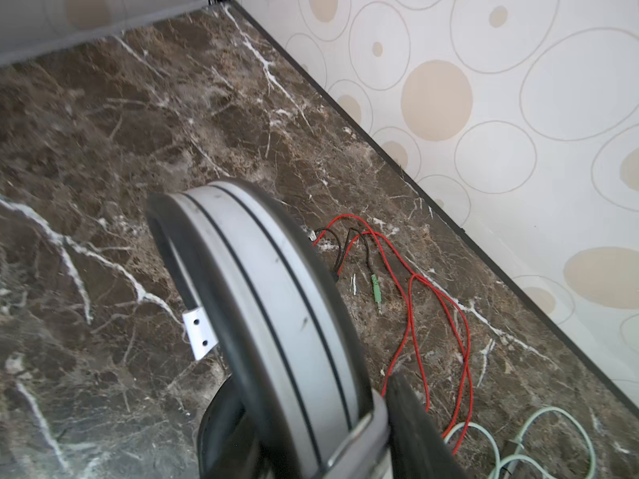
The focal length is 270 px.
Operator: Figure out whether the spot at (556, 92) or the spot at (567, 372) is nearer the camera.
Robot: The spot at (556, 92)
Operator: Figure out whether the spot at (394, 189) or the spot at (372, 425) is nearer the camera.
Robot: The spot at (372, 425)
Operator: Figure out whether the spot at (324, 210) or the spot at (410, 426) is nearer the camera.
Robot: The spot at (410, 426)
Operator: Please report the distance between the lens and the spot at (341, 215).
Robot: 384 mm
